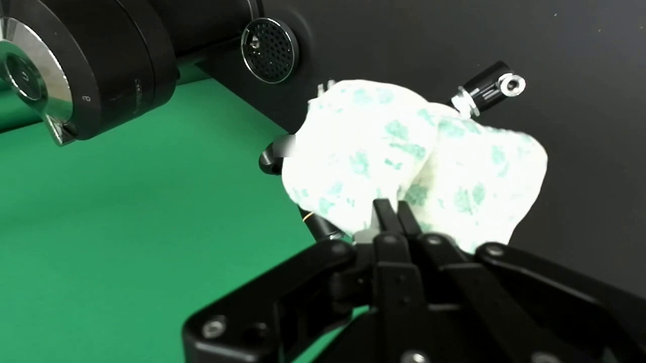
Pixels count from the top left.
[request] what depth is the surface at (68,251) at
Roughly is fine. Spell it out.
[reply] six hundred six millimetres
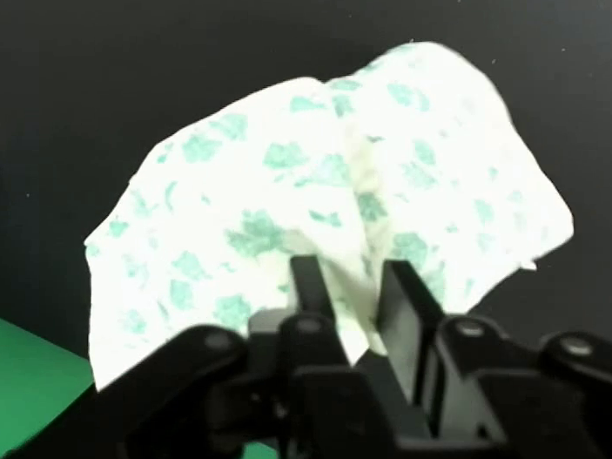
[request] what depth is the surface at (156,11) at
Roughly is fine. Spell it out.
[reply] three hundred seventy-three millimetres
